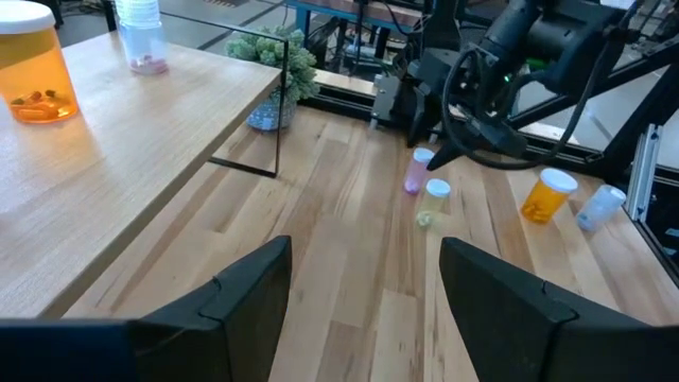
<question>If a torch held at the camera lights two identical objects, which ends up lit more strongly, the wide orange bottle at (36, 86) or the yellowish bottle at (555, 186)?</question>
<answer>The wide orange bottle.</answer>
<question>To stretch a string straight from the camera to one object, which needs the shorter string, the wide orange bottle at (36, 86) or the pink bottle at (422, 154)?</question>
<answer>The wide orange bottle.</answer>
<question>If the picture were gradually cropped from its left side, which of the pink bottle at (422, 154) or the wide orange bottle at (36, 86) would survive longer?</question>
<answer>The pink bottle.</answer>
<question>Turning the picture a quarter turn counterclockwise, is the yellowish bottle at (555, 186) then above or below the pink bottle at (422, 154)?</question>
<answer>Above.</answer>
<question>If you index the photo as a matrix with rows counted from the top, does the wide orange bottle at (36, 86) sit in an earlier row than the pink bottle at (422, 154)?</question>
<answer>Yes.</answer>
